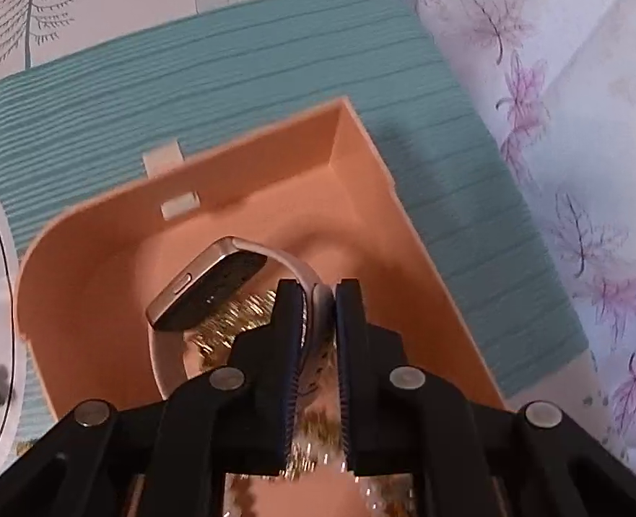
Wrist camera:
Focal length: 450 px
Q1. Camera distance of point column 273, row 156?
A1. Point column 273, row 156 sits about 15.9 cm away.

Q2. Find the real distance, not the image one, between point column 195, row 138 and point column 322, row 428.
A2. About 13.4 cm.

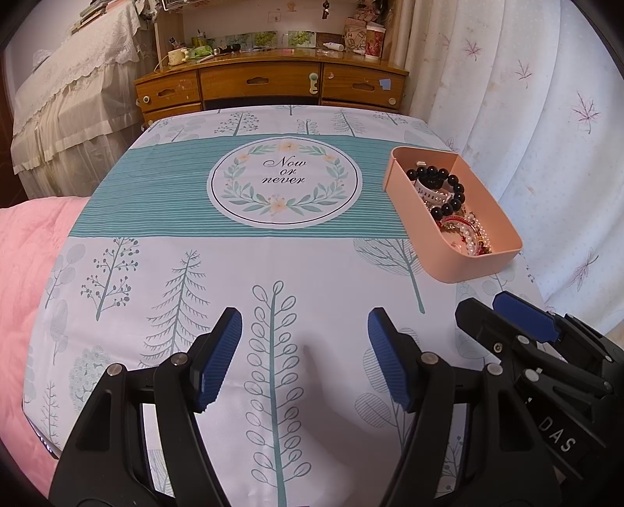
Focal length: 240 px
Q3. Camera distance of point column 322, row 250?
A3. Point column 322, row 250 sits about 23.0 cm away.

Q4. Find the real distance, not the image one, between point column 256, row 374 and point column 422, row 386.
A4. About 13.0 cm.

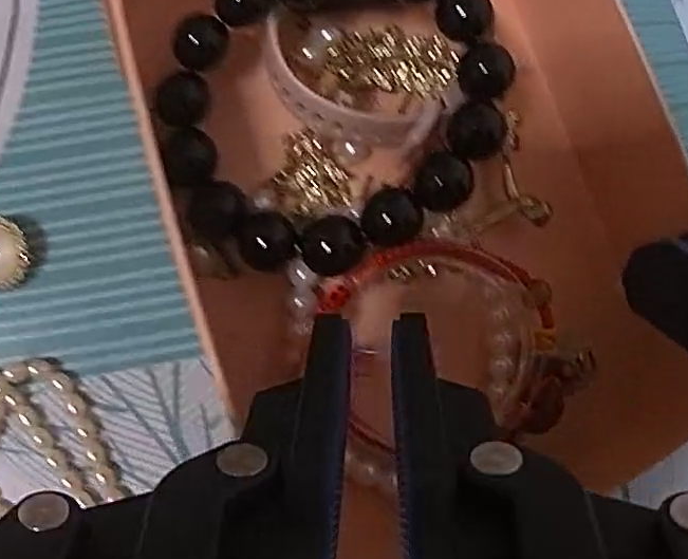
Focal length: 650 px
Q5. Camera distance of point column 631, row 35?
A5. Point column 631, row 35 sits about 15.3 cm away.

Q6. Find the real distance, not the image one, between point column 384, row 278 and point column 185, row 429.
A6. About 6.7 cm.

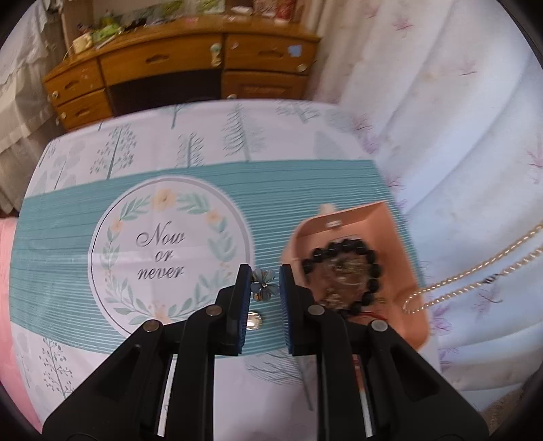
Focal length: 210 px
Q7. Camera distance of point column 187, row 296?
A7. Point column 187, row 296 sits about 18.7 cm away.

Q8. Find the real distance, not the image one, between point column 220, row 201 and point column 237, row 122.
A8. About 15.5 cm.

